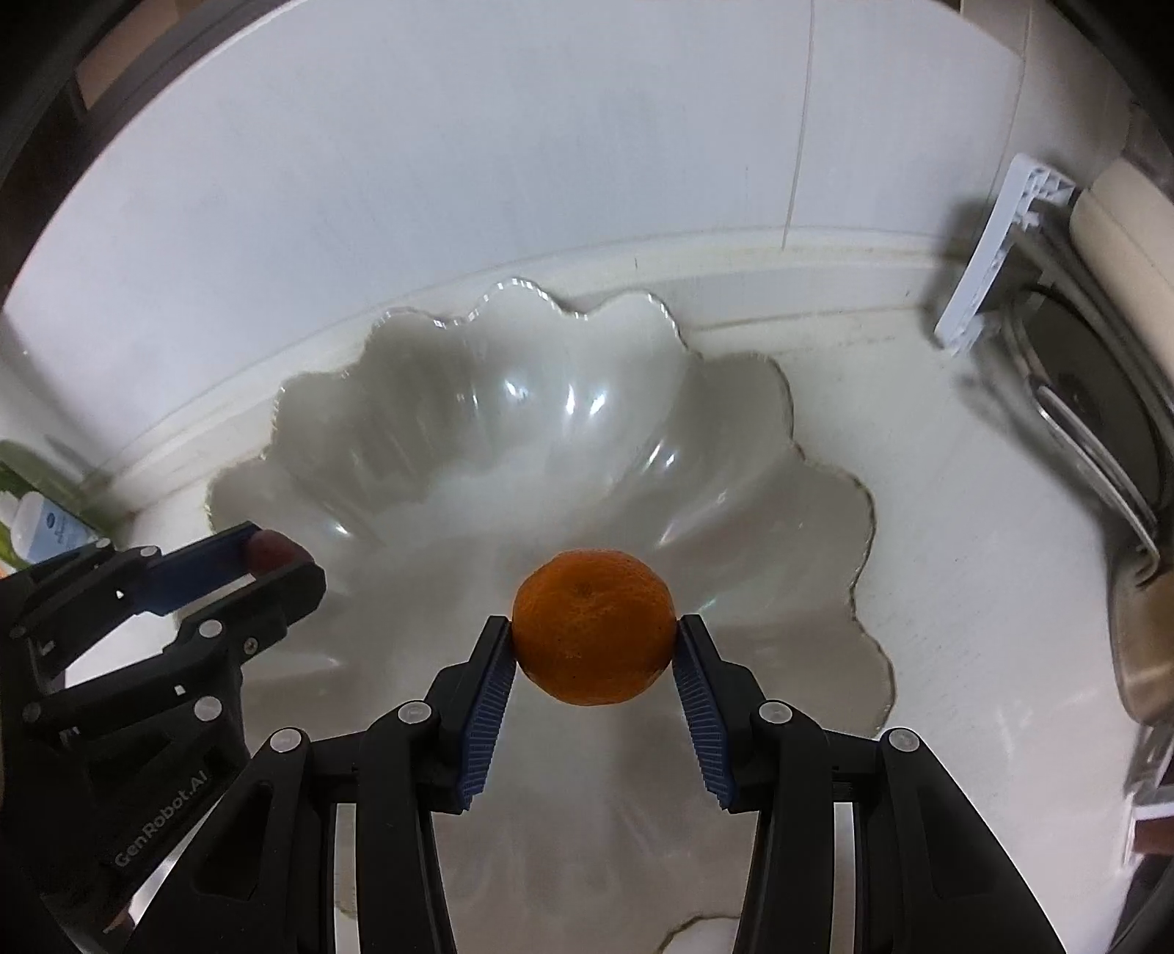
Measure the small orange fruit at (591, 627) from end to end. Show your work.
Physical span ≈ 4.1 cm
Endpoints: (512, 627), (676, 627)
Apparent span = 676 − 512 = 164 px
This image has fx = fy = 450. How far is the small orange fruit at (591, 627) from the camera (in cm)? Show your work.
Depth = focal length × physical span / apparent span = 450 × 4.1 / 164 = 11.2 cm
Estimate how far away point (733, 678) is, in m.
0.09
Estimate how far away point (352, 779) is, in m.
0.06
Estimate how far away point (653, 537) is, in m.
0.20
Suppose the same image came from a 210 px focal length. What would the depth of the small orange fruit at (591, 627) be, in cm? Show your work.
Depth = focal length × physical span / apparent span = 210 × 4.1 / 164 = 5.2 cm
